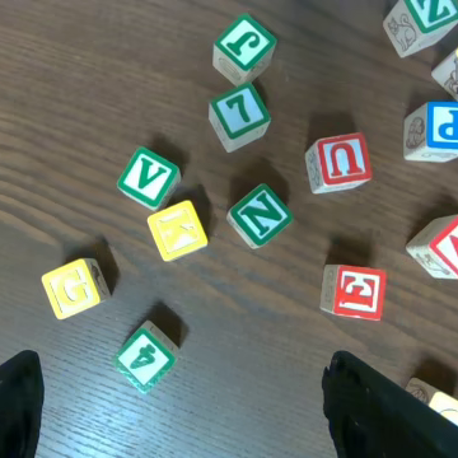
Query: In a horizontally flipped copy of this photo, which side would the cropped cube at (449,248) be on compared with the green picture cube at (149,178), left or right?
[a] right
[b] left
Result: [b] left
Query: To set a sponge in the opposite half of the image from the green picture cube at (149,178), should the robot put it in the left or right half?
[a] left
[b] right
Result: [b] right
Query: Suppose a camera move to centre the cropped cube at (449,248) is too large. Which side of centre will the cropped cube at (449,248) end up on, left or right?
[a] left
[b] right
Result: [a] left
Query: Suppose a haze effect is added that grows stronger toward the top of the picture; which of the green picture cube at (149,178) or the cropped cube at (449,248) looks hazier?
[a] the green picture cube
[b] the cropped cube
Result: [a] the green picture cube
